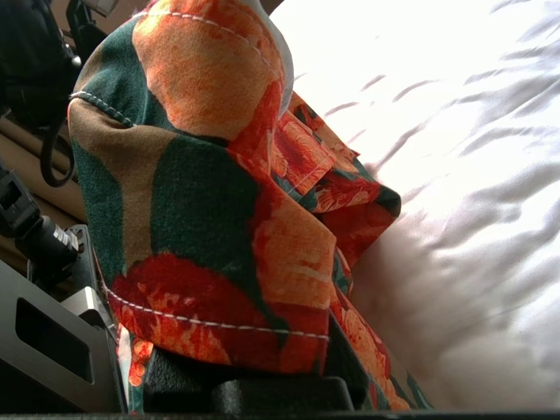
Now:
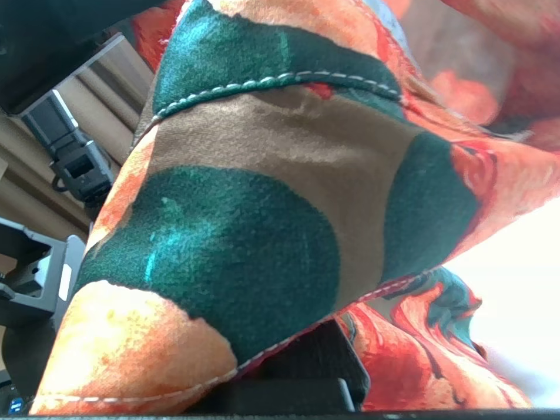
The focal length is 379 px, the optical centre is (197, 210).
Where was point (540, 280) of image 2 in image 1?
hidden
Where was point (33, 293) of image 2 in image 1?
out of view
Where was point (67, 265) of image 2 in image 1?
out of view
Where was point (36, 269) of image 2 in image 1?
out of view
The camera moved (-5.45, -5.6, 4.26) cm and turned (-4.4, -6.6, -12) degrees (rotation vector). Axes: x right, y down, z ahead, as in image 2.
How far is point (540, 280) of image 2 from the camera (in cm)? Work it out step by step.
Same point in image 1: hidden, so can't triangulate
Depth ≈ 32.3 cm
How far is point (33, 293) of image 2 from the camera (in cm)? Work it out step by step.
Same point in image 1: out of view, so can't triangulate
Depth ≈ 34.2 cm
